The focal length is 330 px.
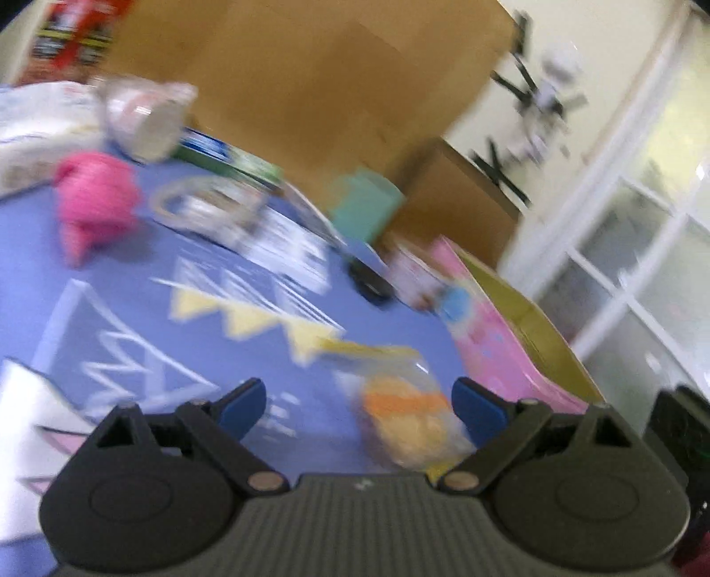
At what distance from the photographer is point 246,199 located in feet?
0.895

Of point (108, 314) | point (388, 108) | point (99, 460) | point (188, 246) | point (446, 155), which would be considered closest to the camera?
point (99, 460)

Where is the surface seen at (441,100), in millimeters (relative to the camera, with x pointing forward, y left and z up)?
(500, -140, 367)

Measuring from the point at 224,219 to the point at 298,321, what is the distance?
0.341ft

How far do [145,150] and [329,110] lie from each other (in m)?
0.300

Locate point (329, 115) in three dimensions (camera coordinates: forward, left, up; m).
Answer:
(0.473, 0.054, 0.306)

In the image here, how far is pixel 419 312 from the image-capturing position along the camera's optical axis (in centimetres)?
40.0

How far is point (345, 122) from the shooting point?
1.604ft

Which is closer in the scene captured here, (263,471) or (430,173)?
(263,471)

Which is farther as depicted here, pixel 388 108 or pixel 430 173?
pixel 430 173

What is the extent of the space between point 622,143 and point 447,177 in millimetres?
610

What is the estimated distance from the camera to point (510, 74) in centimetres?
49.7

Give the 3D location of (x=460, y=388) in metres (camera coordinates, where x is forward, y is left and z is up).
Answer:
(0.127, -0.039, -0.034)

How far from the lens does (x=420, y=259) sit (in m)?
0.385

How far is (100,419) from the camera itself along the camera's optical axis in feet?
0.322

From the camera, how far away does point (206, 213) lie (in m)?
0.240

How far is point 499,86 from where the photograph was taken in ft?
1.672

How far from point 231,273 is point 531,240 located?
81.2cm

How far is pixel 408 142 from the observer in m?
0.544

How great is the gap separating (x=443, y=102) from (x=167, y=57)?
47.4 cm

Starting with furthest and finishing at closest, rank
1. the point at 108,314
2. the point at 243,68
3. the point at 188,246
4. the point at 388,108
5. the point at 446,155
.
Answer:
the point at 446,155
the point at 388,108
the point at 243,68
the point at 188,246
the point at 108,314

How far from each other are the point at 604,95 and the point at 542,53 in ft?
0.943

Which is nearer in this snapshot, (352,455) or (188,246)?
(352,455)
